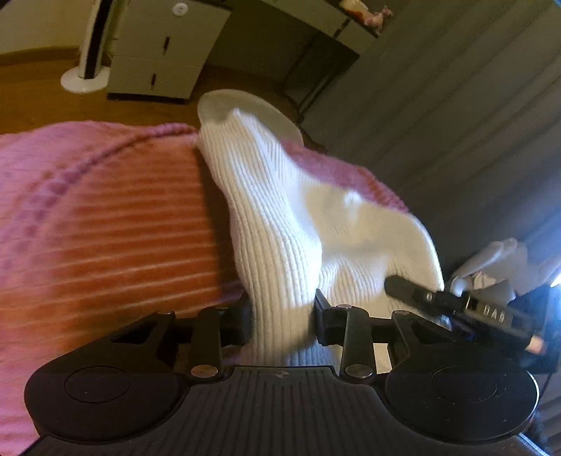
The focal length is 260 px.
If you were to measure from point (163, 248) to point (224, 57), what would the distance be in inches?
59.79

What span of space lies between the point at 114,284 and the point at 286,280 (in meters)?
0.115

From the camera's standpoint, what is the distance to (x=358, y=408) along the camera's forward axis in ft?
0.155

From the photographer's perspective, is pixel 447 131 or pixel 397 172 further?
pixel 397 172

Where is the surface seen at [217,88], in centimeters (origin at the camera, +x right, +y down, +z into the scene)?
(-36.0, -82.0, 129.1)

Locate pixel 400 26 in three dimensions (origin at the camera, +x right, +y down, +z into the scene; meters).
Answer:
(0.602, -1.052, 0.919)

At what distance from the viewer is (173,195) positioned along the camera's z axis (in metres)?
0.213

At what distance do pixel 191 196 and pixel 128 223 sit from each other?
0.067 m

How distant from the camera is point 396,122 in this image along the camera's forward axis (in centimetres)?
106.3

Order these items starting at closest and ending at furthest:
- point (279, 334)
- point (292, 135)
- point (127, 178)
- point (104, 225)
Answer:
point (279, 334)
point (104, 225)
point (127, 178)
point (292, 135)

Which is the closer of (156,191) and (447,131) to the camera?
(156,191)

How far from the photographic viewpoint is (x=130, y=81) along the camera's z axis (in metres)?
0.830

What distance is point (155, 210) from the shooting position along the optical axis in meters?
0.196

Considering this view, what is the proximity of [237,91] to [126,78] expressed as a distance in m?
0.701

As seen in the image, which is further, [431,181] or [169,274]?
[431,181]

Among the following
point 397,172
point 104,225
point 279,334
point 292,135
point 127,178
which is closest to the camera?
point 279,334

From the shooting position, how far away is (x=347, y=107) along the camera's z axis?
1251 millimetres

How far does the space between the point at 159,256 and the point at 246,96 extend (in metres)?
1.456

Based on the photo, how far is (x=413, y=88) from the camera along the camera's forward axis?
0.962 m

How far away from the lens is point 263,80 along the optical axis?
1.516m

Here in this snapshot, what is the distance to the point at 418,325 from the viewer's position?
0.273 ft

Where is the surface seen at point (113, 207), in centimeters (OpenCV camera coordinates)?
(-13.0, -2.0, 17.3)

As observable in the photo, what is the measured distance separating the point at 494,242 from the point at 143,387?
3.143 ft
